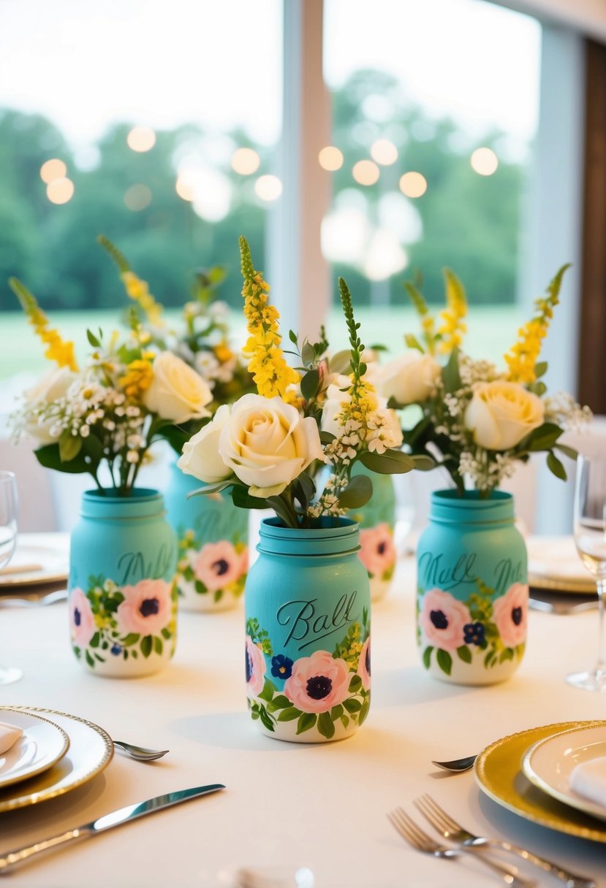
**What distance is the teal painted mason jar at pixel 308,633 from the camera at in centimetres? Digits only.**
115.0

**I'm checking: the flower arrangement at pixel 297,423 further than 210 centimeters from the camera?**
No

**distance from camera to the cream rose at pixel 268,443 in centimetres? Digits only.**
109.8

**In terms of distance from the camera, does the surface at 210,564 exceed the surface at 315,379?**
Yes

**i need the depth for the yellow flower spike at pixel 263,335
Give it in centimetres. Digits only.**
112.8

**I want to know how far the surface at 164,716 is from the camera. Give it in centimetres. Digits only.**
122.8

**Find the depth of the surface at 191,740. Give it in centimetres. Digits only.**
117.2

